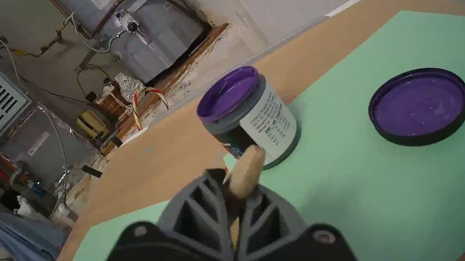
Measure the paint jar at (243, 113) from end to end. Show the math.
Actual size ~ 10.3 cm
Opposite edges: (217, 81), (282, 160)
Size in the image = sqrt((282 - 217)**2 + (160 - 81)**2) = 102 px
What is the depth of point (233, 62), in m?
1.762
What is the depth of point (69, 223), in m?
1.230
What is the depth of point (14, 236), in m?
0.884
